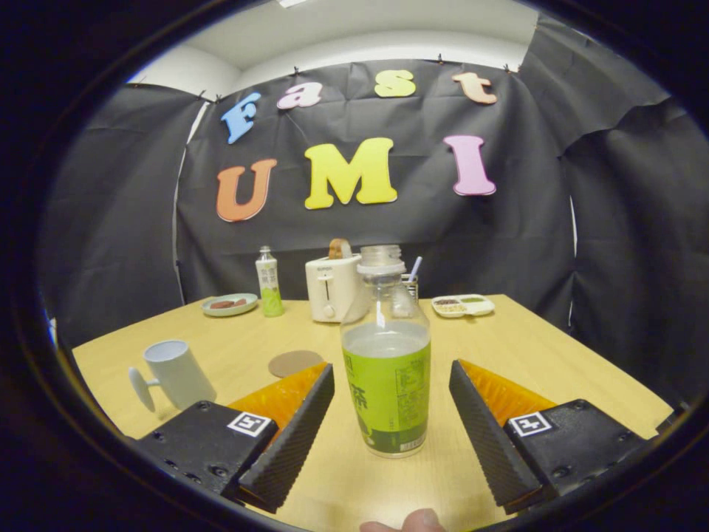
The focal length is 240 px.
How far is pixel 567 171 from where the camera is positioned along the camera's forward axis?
539mm

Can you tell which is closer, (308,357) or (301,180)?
(308,357)

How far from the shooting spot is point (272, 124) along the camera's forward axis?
87.0cm

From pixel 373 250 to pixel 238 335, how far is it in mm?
486

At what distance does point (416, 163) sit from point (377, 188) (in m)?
0.179

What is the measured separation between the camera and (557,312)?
0.628 metres

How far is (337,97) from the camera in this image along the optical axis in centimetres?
80.7

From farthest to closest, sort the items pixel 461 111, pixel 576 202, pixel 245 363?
1. pixel 461 111
2. pixel 576 202
3. pixel 245 363

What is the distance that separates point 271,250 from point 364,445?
2.705 ft

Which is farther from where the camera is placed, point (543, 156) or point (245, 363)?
point (543, 156)

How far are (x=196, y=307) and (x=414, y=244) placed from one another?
2.868 ft

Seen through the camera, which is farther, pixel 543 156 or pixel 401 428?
pixel 543 156

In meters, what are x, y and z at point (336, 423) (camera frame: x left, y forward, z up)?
(0.028, 0.199, -0.189)

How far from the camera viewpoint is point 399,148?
76.8 centimetres

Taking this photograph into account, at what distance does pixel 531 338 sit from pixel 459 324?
0.575 ft

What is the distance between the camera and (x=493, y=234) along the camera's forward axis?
2.281 ft

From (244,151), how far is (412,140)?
754mm

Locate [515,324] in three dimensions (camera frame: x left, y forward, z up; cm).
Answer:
(-34.9, 42.2, -14.9)

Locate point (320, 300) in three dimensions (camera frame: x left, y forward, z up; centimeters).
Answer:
(8.1, 55.5, -9.2)

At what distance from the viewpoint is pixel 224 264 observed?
91.8 centimetres

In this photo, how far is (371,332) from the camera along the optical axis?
5.12 inches

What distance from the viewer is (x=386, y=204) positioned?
0.788m

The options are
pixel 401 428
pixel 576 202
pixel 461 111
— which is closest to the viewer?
pixel 401 428
